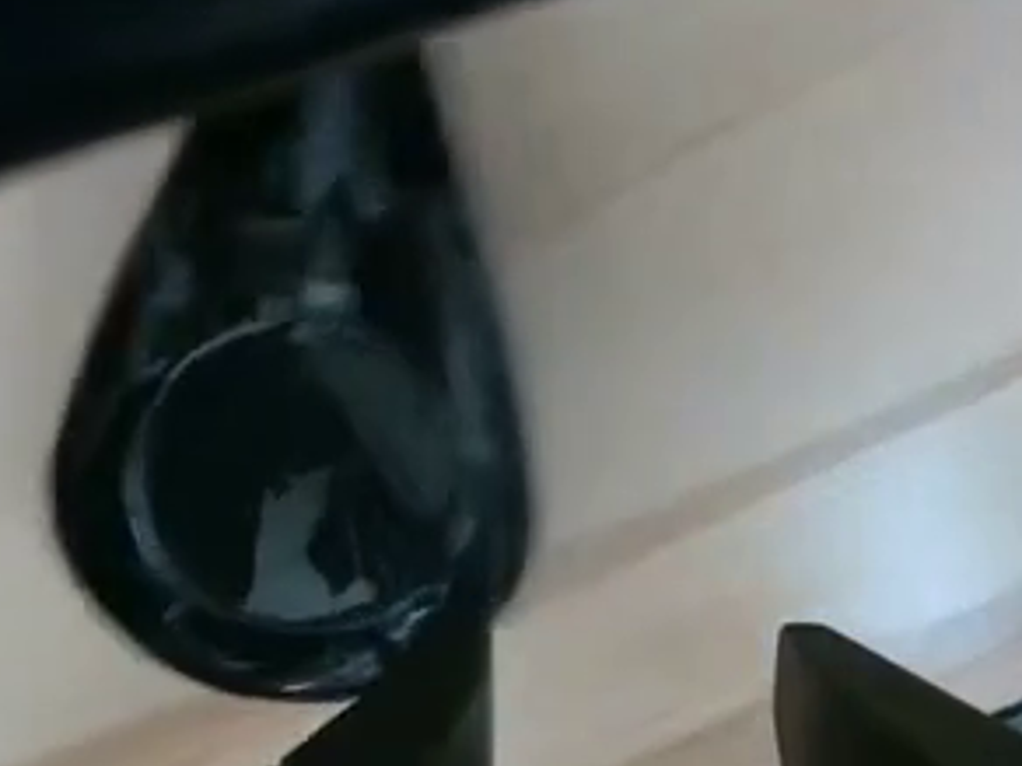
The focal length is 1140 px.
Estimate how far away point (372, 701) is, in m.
0.087
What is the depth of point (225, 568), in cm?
13.0
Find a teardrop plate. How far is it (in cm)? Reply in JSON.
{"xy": [288, 445], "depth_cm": 12.1}
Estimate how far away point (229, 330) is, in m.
0.113
